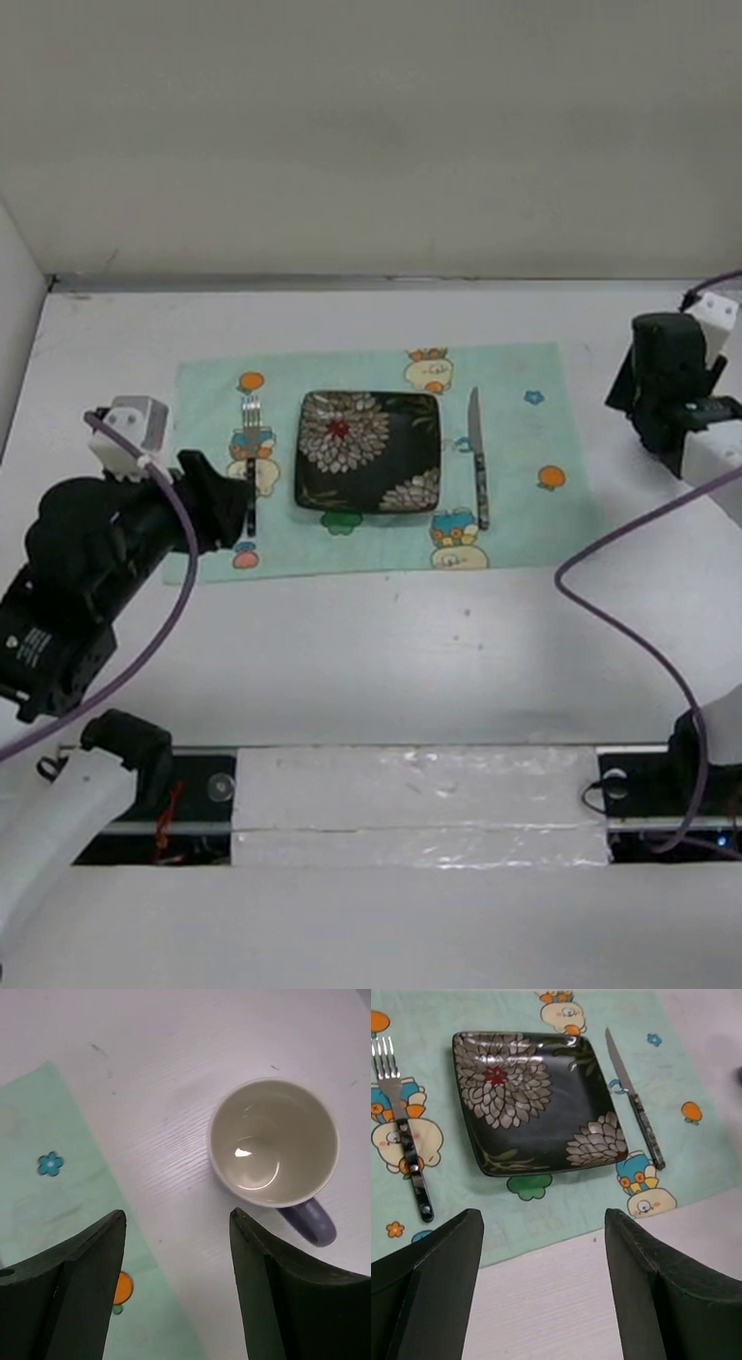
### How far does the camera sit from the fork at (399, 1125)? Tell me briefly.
It's roughly 0.400 metres from the lens.

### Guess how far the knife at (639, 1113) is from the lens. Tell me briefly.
I'd say 0.525 metres.

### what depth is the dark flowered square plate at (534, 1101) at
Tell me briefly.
About 0.470 metres.

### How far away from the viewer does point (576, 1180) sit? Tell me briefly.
0.457 metres, roughly.

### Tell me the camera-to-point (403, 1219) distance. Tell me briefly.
Depth: 0.373 metres.

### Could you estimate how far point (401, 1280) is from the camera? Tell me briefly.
0.078 metres.

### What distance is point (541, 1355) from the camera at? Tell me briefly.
The camera is 0.372 metres from point (541, 1355).

